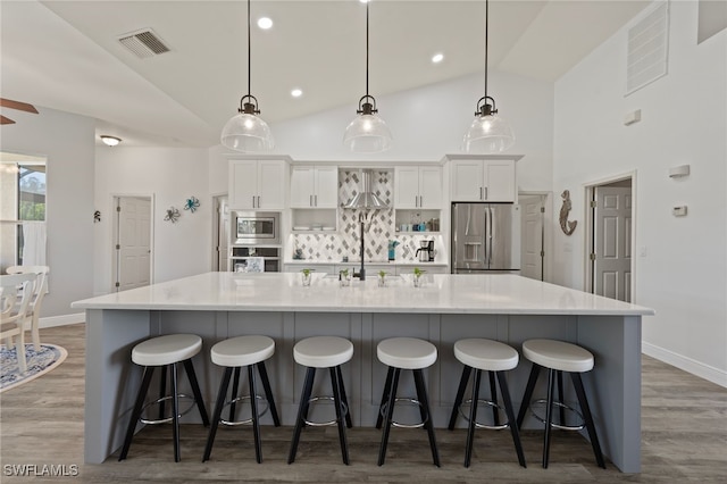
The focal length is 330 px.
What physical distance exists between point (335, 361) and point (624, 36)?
16.5 feet

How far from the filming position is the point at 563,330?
6.92ft

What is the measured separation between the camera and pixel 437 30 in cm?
392

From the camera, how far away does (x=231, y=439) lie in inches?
77.7

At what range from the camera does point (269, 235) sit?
4.88m

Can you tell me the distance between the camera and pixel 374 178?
5.35 meters

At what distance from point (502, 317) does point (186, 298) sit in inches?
74.2

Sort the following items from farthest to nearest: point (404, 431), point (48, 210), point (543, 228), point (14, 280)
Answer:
point (543, 228), point (48, 210), point (14, 280), point (404, 431)

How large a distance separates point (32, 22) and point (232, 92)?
72.1 inches

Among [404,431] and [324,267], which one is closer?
[404,431]

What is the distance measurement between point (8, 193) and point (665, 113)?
7.80 metres

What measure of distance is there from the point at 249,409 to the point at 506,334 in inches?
67.8

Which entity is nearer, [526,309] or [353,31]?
[526,309]

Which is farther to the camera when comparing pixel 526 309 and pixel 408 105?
pixel 408 105

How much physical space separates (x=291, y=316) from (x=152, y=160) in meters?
5.75

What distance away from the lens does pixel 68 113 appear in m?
4.55

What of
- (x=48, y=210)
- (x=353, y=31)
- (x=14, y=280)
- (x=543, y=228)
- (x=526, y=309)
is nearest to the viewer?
(x=526, y=309)

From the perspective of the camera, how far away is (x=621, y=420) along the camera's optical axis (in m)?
1.70

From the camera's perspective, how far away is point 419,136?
5.38 metres

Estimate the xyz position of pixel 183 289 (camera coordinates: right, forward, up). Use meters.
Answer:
(-1.15, 2.10, -0.30)

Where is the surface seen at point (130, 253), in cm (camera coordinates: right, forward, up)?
(-459, 645, -23)

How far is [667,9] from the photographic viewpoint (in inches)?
132

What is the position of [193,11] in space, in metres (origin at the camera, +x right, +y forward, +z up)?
(-1.49, 2.87, 2.01)
